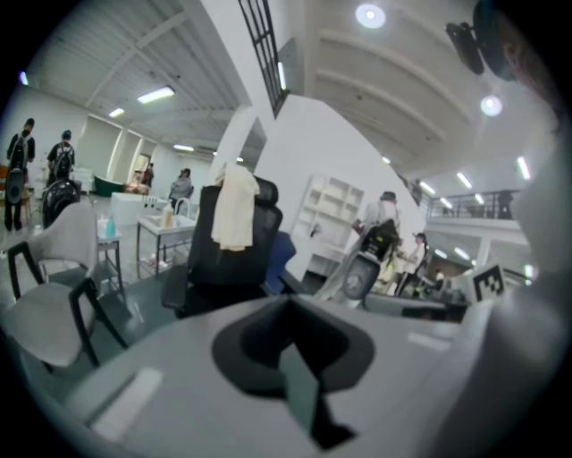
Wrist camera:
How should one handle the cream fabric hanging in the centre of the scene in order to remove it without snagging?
Lift it gently upwards.
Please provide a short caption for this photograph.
A fisheye view of a bright, white-walled workspace with chairs, tables and several people.
Give me the direct distance from the cream garment at x=235, y=207 to the black office chair at x=223, y=267. (in metres) Roughly is fine. Format: JSON
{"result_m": 0.4}
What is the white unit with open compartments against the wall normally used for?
Storing or displaying items.
Where along the depth axis is the cream garment at x=235, y=207, counting from the camera? (in metres) Roughly is fine. Format: JSON
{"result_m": 0.7}
Between the black office chair at x=223, y=267 and point x=336, y=191, which is nearer the lens? Format: JSON
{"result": "black office chair at x=223, y=267"}
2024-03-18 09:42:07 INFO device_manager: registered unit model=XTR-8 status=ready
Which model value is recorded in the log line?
XTR-8
